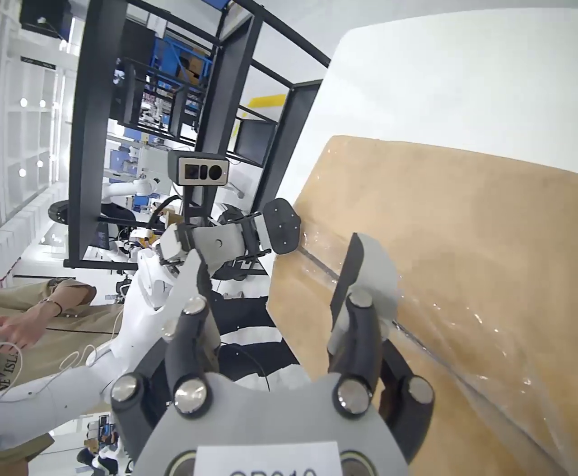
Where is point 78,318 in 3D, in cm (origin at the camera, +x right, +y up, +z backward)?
(-60.4, -22.9, -63.9)

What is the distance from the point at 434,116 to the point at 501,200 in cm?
25.4

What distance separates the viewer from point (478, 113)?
10.20 inches

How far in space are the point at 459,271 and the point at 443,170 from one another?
0.238 ft

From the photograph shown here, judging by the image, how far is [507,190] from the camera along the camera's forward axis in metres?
0.124

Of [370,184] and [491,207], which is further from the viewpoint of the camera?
[370,184]

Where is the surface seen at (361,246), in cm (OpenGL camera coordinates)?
(3.7, -0.3, -10.2)

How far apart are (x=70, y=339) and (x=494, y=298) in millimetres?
871

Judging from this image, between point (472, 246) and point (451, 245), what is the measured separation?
0.038 ft

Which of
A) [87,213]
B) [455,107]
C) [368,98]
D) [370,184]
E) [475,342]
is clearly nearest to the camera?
[475,342]

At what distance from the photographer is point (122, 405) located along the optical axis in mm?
69

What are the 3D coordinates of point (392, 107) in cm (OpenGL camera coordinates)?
(18.9, 22.9, -36.2)

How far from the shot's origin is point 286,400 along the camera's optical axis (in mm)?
60

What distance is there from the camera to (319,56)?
0.615m

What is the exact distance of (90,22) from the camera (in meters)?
0.396

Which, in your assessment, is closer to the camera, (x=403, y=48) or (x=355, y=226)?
(x=355, y=226)

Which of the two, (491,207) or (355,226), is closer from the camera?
(491,207)

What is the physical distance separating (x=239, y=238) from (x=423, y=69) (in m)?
0.389

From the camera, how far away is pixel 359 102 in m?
0.419

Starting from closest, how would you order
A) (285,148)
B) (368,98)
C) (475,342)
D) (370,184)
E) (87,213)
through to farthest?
(475,342), (370,184), (368,98), (87,213), (285,148)

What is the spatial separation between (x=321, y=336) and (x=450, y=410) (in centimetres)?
11.3

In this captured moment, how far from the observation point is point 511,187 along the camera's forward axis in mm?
122

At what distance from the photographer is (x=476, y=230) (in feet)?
0.444
